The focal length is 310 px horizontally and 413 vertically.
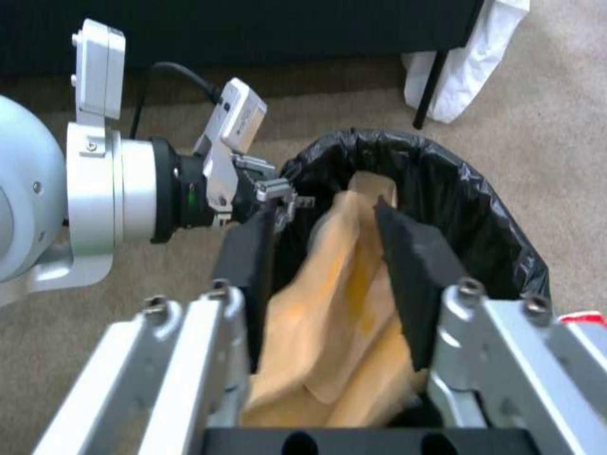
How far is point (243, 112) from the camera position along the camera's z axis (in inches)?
10.08

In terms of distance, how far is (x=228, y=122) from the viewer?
10.02 inches

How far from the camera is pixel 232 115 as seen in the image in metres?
0.253

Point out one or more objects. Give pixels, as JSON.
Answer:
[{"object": "brown paper bag", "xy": [335, 316]}, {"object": "bin", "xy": [468, 190]}]
